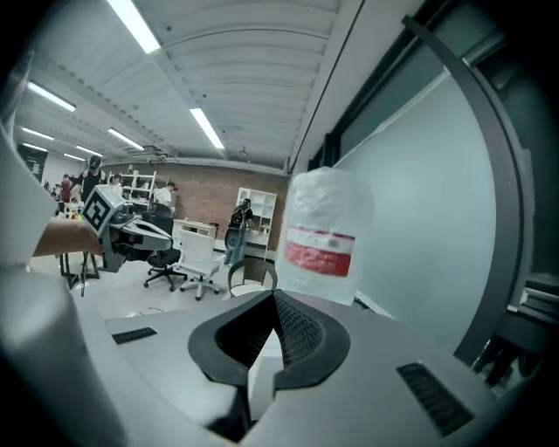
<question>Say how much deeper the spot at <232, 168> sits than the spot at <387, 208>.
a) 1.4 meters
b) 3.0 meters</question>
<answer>b</answer>
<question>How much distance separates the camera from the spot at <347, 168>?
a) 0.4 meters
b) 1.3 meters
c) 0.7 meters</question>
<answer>b</answer>
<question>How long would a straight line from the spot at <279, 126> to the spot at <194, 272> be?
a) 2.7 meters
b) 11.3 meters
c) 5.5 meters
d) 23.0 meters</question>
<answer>a</answer>
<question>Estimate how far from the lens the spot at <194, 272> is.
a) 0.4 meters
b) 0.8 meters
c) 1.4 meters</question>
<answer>c</answer>
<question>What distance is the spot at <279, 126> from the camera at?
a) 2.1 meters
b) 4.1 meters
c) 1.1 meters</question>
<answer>a</answer>
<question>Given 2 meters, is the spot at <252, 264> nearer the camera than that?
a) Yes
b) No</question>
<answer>a</answer>
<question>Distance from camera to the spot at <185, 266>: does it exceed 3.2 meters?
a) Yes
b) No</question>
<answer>b</answer>
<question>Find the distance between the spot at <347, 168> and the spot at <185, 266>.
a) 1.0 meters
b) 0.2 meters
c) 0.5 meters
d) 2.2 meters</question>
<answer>d</answer>
